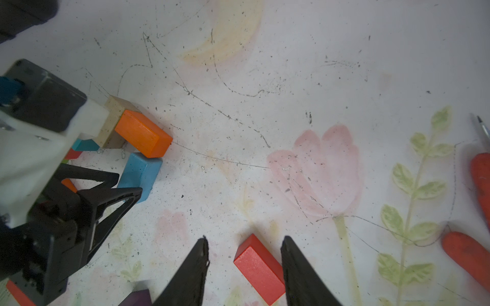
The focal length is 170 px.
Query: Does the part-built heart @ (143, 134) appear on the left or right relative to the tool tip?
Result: Left, that's it.
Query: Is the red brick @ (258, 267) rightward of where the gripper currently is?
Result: yep
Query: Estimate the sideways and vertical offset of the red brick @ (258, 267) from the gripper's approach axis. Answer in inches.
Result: Shift 0.6 inches right and 4.0 inches down.
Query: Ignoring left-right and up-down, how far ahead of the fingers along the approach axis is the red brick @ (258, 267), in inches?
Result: Close to 2.1 inches.
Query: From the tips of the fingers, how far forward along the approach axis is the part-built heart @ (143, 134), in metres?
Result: Close to 0.134 metres.
